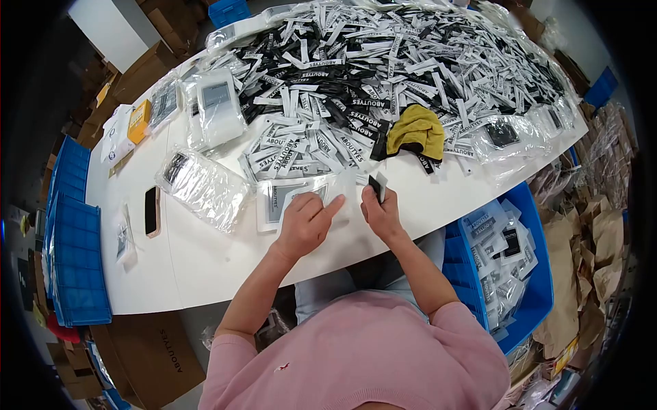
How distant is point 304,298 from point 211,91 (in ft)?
2.241

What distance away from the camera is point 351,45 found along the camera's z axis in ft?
1.835

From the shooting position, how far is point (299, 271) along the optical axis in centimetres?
46.5

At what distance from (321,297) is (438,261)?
371mm

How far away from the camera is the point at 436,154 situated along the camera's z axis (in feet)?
1.446

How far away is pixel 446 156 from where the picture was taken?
0.471 metres

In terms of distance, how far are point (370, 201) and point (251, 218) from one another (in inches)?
11.77

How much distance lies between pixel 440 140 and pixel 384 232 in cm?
29.5

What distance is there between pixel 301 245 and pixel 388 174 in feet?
0.937

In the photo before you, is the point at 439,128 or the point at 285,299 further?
the point at 285,299

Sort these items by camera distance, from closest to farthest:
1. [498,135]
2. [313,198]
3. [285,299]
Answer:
1. [313,198]
2. [498,135]
3. [285,299]

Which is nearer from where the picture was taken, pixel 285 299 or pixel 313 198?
pixel 313 198

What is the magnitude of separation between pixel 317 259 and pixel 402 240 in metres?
0.199

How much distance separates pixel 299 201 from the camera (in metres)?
0.326

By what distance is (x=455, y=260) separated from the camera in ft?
1.997

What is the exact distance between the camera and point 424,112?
1.551ft

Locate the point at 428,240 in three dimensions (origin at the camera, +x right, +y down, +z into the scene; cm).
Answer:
(30.3, 10.8, 55.9)

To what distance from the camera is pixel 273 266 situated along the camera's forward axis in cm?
32.2

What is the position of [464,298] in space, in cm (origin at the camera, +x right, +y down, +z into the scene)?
(50.5, 34.4, 57.9)

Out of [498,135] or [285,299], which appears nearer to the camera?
[498,135]

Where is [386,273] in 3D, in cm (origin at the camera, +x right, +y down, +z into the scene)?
(18.9, 21.4, 60.1)

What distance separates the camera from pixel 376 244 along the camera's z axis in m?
0.438

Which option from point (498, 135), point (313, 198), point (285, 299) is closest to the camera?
point (313, 198)
